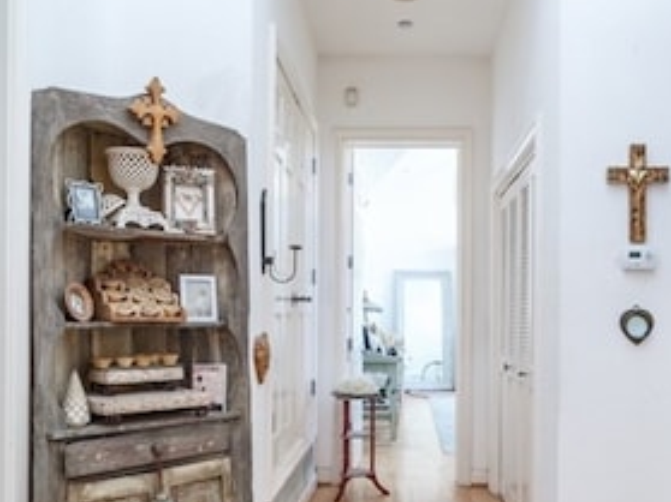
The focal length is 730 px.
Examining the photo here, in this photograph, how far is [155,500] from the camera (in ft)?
7.85

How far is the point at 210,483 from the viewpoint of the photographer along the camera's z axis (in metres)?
2.56

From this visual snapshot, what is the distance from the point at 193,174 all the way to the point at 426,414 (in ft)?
23.1

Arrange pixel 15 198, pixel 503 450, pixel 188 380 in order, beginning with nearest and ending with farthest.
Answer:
1. pixel 15 198
2. pixel 188 380
3. pixel 503 450

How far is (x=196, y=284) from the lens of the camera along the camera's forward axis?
273cm

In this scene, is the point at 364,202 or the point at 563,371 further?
the point at 364,202

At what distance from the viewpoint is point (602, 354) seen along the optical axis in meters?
2.78

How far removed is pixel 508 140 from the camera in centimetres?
432

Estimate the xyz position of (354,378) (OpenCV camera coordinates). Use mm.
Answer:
(138, 866, 4882)

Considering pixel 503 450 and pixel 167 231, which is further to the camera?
pixel 503 450

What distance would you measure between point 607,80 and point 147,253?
1.89 meters

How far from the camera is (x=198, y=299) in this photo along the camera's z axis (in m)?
2.72

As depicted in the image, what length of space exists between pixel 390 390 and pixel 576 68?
4.89m

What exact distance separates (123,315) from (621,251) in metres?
1.86

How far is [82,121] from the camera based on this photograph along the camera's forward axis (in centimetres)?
245

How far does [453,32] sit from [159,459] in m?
3.45

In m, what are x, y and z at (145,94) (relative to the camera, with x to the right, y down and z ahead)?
(-0.63, -0.52, 2.61)

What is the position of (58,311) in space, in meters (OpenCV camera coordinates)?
(-0.85, 0.20, 2.36)

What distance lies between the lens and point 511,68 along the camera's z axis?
4278 mm

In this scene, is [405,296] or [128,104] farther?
[405,296]

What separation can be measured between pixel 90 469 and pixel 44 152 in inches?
38.7

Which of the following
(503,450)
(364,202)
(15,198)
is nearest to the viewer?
(15,198)

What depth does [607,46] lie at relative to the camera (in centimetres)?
291
